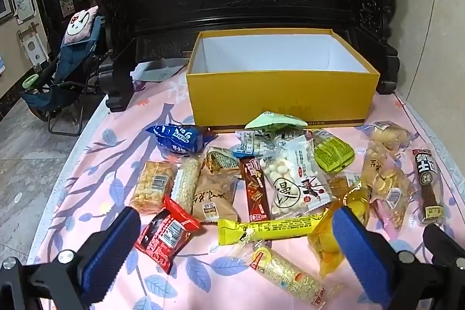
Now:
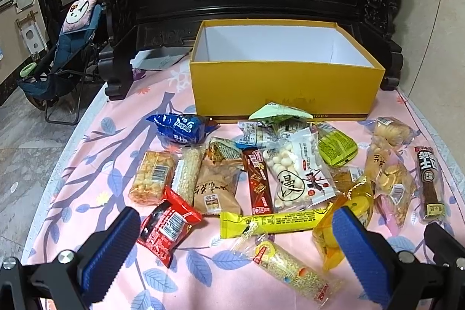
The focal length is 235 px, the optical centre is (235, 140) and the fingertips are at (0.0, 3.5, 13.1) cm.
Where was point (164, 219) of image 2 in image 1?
[163, 227]
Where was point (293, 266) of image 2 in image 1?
[289, 271]
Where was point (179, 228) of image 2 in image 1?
[177, 235]
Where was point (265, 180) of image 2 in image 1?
[262, 187]
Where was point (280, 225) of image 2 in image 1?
[276, 231]
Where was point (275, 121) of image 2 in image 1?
[271, 129]
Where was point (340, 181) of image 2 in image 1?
[336, 186]
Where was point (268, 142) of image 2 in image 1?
[265, 150]
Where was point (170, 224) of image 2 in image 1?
[169, 231]
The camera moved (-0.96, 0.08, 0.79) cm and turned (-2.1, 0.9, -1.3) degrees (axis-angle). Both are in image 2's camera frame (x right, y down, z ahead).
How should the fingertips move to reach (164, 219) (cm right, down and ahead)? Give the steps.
Match in image 1: (163, 227)
Lens distortion: too large to triangulate
Depth ≈ 25.0 cm
Right of the camera ≈ -8.1 cm
Down from the camera ≈ 9.1 cm
From the fingertips = (right, down, depth) - fingertips = (-8.1, 9.1, 25.0) - (0.0, 3.5, 13.1) = (-8.1, 5.6, 11.9) cm
Is that point where the fingertips would close? no
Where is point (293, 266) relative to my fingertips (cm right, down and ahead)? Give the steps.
Match in image 1: (289, 271)
Lens distortion: significant, but it mostly cancels in the depth
With the camera's turn undone = (289, 271) rotated by (2.1, -0.9, 1.3) degrees = (281, 261)
Shift in x = 281 - 293 = -12 px
Pixels from centre = 281 - 235 = 46 px
Depth = (focal length · move right - pixels from centre · move ahead) / shift = (235 · (-0.96) - 46 · 0.79) / (-12) = (-225.6 - 36.34) / (-12) = -261.94 / (-12) = 21.8 cm
Right of the camera ≈ 6.2 cm
Down from the camera ≈ 13.3 cm
From the fingertips = (right, down, depth) - fingertips = (6.2, 13.3, 21.8) - (0.0, 3.5, 13.1) = (6.2, 9.8, 8.7) cm
Is that point where the fingertips would close? no
